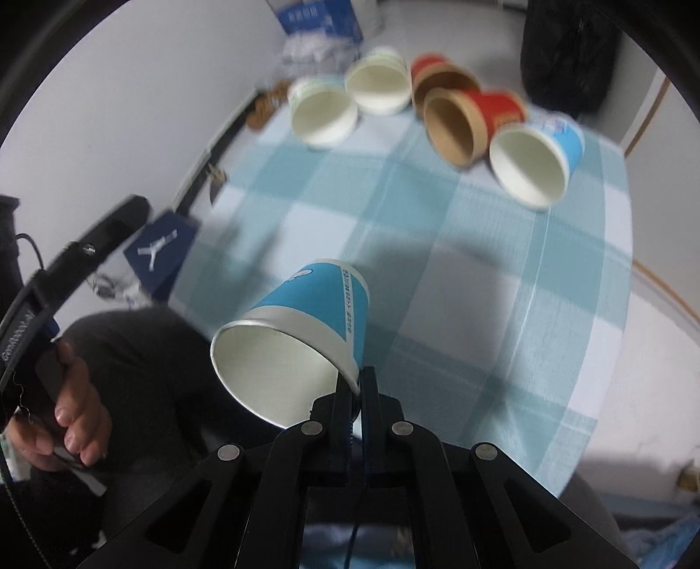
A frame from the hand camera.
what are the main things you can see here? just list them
paper cups, checked tablecloth, black gripper, a hand, boxes
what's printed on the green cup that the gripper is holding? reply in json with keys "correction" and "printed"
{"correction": "the cup in the gripper is blue and white, not green", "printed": "a white picture and a strip of lettering"}
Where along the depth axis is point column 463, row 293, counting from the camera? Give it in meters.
0.185 m from the camera.
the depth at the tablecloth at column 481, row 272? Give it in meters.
Close to 0.185 m.
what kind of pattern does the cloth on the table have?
it has a big checked pattern in pale blue-green and white.
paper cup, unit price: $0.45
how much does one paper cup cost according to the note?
one paper cup costs $0.45.
